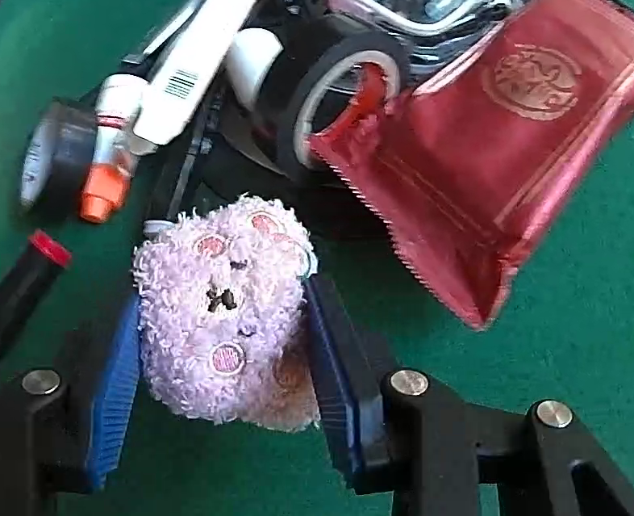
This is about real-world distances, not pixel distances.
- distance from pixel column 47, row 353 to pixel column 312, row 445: 115 millimeters
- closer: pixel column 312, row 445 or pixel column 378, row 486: pixel column 378, row 486
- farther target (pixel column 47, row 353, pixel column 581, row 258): pixel column 47, row 353
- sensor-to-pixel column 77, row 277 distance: 198 millimeters
